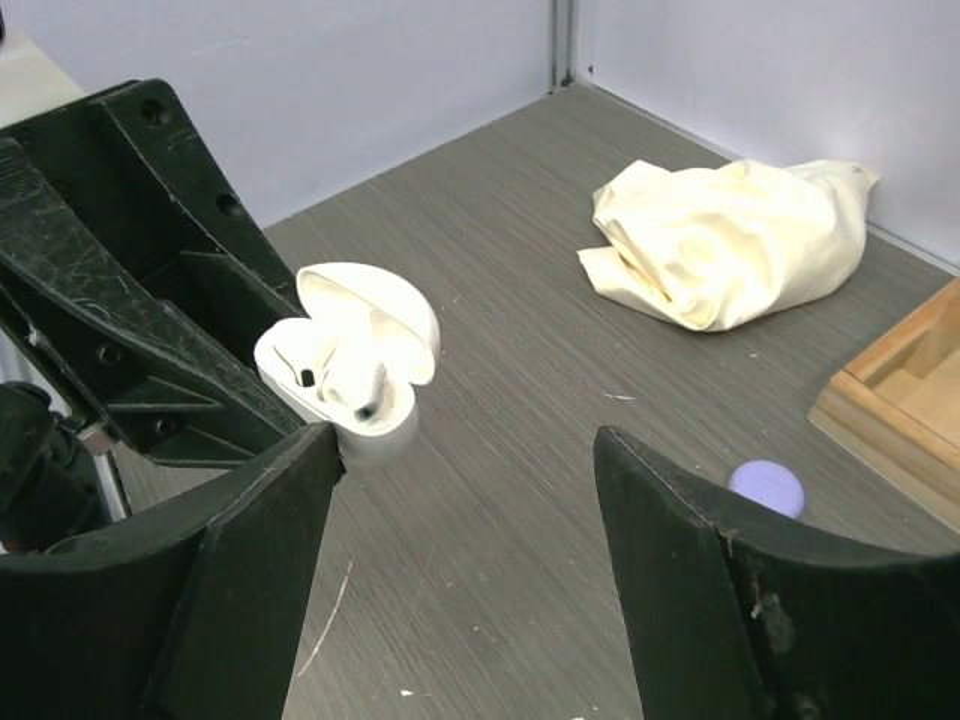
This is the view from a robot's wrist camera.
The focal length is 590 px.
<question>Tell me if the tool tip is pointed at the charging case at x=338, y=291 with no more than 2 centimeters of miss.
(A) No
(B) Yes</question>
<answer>(A)</answer>
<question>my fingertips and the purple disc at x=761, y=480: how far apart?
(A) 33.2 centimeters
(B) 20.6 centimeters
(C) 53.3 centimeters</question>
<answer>(A)</answer>
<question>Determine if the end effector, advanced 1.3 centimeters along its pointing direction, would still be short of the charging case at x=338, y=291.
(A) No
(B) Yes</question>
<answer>(B)</answer>
